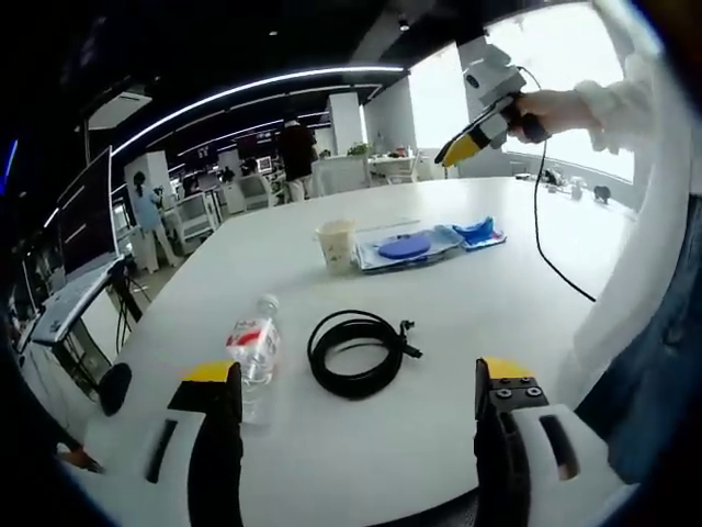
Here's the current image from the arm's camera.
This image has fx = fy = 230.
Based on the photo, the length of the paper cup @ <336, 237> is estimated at 10.2 centimetres.
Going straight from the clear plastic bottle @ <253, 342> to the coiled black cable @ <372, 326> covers 14.0 centimetres.
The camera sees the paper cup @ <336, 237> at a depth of 37.7 centimetres.
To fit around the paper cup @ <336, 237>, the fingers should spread 5.2 centimetres.
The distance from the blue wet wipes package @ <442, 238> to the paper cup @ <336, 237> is 22.3 centimetres.
